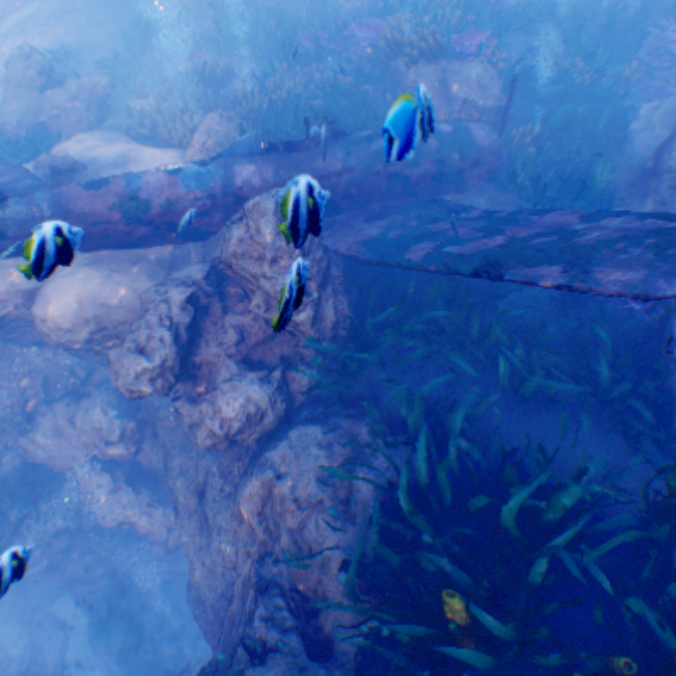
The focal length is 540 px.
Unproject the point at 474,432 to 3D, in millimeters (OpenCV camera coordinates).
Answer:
(1583, 1081, 7087)

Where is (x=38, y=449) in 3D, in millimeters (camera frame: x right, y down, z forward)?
(-6093, 2236, 10602)

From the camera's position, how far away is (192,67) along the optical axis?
14.9 meters

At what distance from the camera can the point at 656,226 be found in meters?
6.35

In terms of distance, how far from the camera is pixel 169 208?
8.27 meters

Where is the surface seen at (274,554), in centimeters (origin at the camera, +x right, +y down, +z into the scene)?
(-78, 241, 648)

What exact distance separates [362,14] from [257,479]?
14.2 m

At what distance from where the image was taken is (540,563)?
5.59 meters

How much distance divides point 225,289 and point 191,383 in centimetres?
150

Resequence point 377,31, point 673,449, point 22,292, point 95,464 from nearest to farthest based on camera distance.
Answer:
1. point 673,449
2. point 22,292
3. point 95,464
4. point 377,31

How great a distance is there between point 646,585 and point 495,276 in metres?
3.12

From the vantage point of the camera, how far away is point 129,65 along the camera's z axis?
16402mm

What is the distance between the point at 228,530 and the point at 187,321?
3093mm

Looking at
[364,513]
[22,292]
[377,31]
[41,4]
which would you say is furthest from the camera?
[41,4]

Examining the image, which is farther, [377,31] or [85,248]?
[377,31]

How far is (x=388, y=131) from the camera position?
9.95ft

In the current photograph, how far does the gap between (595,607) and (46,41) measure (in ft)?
71.7

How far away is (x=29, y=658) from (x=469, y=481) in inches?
486

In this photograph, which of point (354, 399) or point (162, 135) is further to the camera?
point (162, 135)

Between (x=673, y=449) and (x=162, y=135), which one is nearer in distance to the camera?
(x=673, y=449)

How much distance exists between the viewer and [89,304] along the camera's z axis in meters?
7.99

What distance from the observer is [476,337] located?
25.7 feet

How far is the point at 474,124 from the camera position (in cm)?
1058
